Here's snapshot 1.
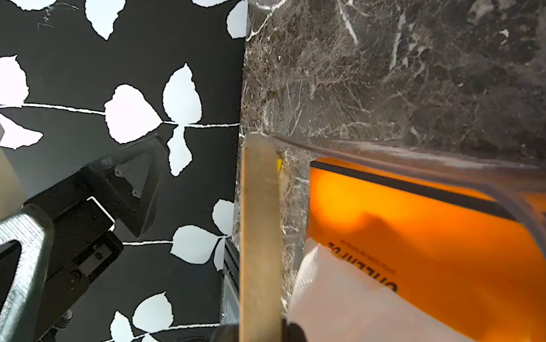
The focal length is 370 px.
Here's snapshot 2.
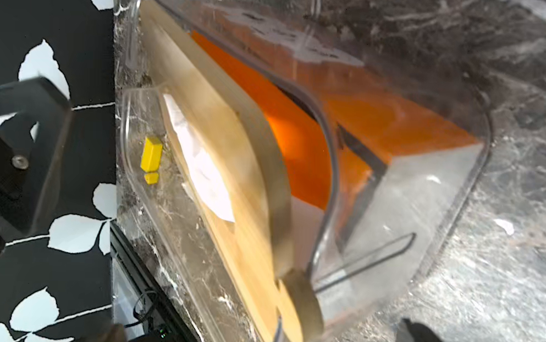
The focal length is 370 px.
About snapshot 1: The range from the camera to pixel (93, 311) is seventy-one centimetres.
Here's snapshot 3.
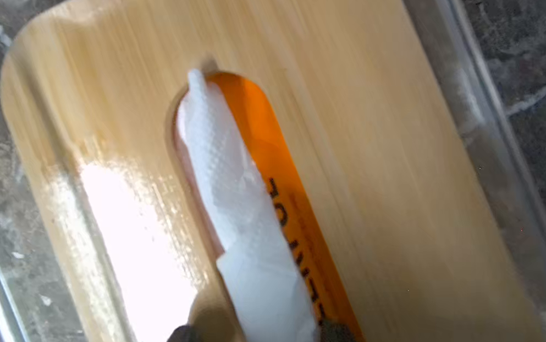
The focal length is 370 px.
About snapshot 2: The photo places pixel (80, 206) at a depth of sixty-nine centimetres.
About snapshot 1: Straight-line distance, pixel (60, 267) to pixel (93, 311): fifty-five centimetres.
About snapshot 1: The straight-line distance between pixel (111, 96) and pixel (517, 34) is sixty-two centimetres.
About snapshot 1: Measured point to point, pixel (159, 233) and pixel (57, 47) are thirty-six centimetres apart.
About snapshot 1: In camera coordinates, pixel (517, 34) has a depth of nineteen centimetres.
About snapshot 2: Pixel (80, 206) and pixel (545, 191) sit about seventy-one centimetres from each other.
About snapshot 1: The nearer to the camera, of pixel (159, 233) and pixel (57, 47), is pixel (57, 47).
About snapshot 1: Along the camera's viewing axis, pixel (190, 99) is sixty-nine centimetres out.
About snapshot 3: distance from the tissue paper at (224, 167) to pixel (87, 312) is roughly five centimetres
